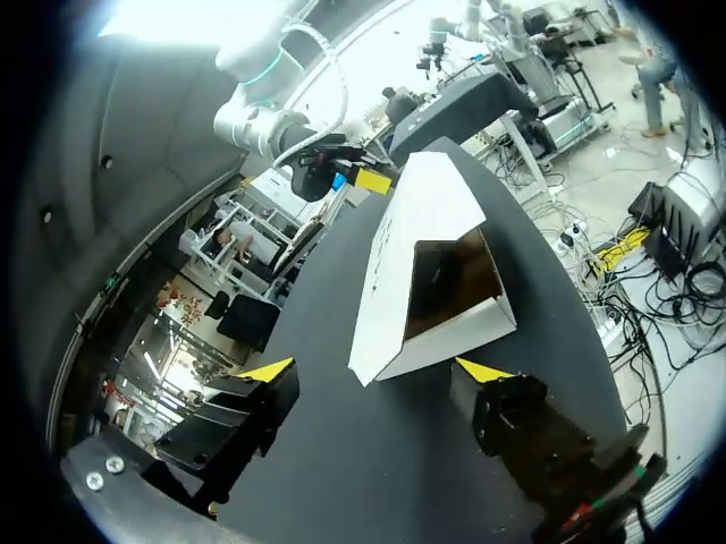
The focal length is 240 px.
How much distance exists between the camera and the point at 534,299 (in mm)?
151

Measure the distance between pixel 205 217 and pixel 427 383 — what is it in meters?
4.792

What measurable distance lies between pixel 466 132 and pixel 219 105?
3949mm

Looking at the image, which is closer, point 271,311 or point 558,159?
point 558,159

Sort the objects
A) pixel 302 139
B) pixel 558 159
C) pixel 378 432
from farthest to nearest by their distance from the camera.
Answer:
pixel 558 159
pixel 302 139
pixel 378 432

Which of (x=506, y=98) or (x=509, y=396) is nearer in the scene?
(x=509, y=396)

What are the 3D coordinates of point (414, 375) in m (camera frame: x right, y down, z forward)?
(0.037, 0.086, 0.202)

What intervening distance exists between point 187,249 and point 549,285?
3.475 meters

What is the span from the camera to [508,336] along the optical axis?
15.3 centimetres

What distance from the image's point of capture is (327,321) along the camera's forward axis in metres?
0.422

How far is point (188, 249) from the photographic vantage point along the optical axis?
243.0cm

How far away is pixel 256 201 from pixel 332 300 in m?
3.887

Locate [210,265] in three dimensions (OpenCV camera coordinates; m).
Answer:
(-2.117, -0.187, 2.576)

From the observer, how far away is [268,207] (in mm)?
3641

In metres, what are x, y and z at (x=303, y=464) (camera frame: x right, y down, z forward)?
(-0.088, 0.231, 0.224)

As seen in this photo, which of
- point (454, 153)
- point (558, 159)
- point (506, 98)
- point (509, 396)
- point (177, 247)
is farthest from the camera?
point (177, 247)

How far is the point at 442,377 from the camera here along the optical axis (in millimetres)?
178

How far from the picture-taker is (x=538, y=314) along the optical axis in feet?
0.467

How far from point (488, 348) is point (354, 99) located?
4.817 metres

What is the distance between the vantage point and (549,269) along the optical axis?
0.497 ft

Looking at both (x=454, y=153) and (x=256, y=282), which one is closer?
(x=454, y=153)

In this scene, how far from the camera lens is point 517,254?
186 millimetres

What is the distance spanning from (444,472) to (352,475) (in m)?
0.099
